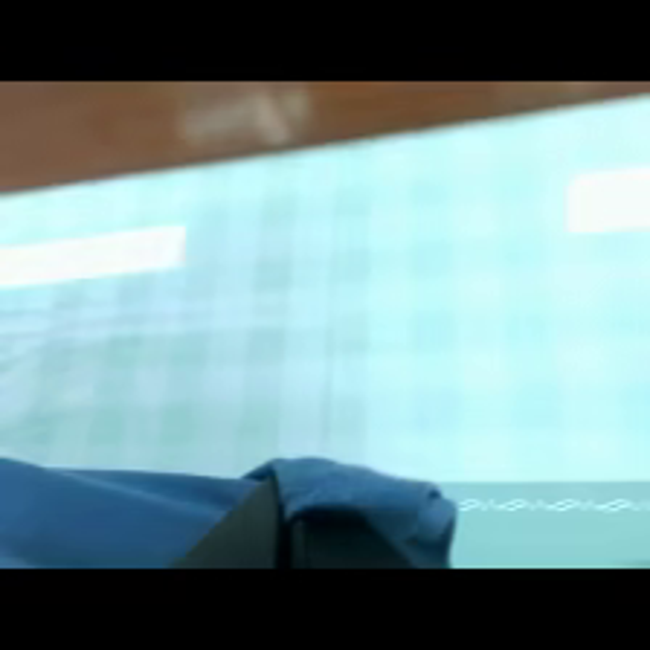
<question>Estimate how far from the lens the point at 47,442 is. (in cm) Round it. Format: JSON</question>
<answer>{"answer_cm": 66}</answer>
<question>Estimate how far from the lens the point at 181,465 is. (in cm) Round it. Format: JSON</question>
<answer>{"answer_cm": 61}</answer>
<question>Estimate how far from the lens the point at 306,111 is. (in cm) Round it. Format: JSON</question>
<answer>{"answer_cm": 70}</answer>
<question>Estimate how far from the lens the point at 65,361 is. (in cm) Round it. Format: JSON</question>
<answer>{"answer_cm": 69}</answer>
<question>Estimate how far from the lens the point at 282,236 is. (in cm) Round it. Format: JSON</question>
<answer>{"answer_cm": 68}</answer>
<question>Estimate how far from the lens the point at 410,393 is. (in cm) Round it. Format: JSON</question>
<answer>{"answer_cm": 57}</answer>
